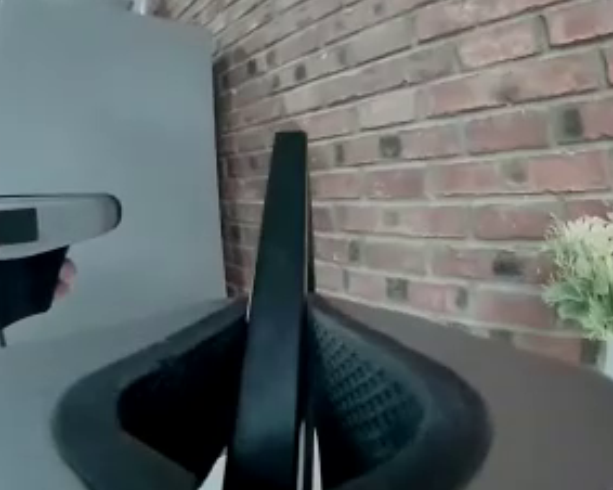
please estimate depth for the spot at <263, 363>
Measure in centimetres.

10.1 cm

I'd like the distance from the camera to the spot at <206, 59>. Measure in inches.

27.9 in

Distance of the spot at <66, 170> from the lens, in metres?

0.533 m

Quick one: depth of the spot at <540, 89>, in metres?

0.350 m

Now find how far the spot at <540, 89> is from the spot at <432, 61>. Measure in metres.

0.164 m

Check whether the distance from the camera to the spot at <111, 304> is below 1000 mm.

Yep

